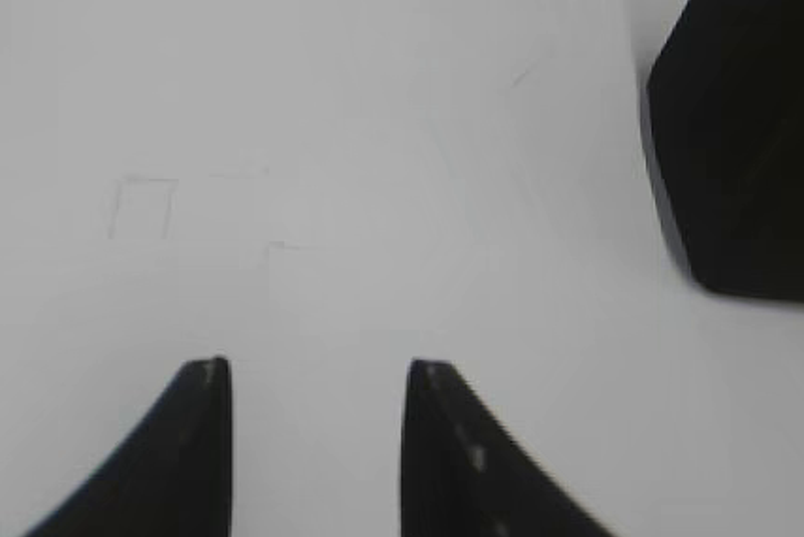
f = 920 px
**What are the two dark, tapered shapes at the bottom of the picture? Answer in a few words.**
Your gripper's fingers

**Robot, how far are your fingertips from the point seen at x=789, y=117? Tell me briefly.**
About 29.8 cm from the point seen at x=789, y=117.

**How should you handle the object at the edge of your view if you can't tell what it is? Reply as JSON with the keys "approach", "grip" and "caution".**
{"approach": "move slowly and get a fuller view first", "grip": "close gently on an exposed edge", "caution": "its weight and stiffness are unknown, so stop if it resists"}

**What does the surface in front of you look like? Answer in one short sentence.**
It is a plain, pale grey or white surface with a few faint marks on it.

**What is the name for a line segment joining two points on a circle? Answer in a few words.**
A chord

